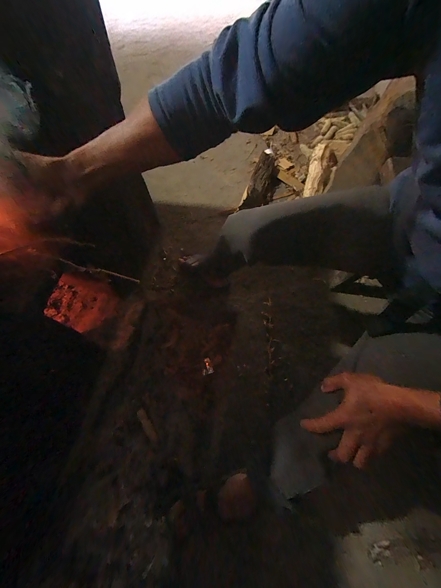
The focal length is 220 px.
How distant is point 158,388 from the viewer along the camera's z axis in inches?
36.14

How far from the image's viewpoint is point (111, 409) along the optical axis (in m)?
0.829

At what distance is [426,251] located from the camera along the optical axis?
291 millimetres

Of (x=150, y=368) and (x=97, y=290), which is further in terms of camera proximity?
(x=150, y=368)

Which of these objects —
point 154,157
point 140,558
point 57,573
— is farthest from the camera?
point 140,558

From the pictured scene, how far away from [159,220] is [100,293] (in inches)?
18.70

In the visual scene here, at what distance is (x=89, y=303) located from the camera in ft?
2.849

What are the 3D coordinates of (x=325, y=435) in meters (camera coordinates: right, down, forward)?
(0.180, 0.244, 0.396)

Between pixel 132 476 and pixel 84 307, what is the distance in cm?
63.1

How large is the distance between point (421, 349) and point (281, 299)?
0.558 m

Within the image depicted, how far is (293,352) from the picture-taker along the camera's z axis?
83.0 cm

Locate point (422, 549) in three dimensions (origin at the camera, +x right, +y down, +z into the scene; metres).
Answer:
(0.489, 0.618, 0.575)

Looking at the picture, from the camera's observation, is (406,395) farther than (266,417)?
No

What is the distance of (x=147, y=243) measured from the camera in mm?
1033

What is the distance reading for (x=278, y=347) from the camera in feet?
2.771

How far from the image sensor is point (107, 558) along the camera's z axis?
67.9 cm

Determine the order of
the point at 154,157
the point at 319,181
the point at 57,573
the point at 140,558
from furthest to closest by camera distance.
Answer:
the point at 319,181 > the point at 140,558 > the point at 57,573 > the point at 154,157

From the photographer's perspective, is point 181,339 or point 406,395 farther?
point 181,339

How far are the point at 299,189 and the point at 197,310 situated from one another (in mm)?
827

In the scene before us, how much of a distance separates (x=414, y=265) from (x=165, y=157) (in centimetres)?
40.6

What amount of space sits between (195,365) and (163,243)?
582 millimetres

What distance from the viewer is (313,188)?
3.469 ft

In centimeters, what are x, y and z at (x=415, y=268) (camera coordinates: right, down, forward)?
(29.1, -3.9, 34.0)
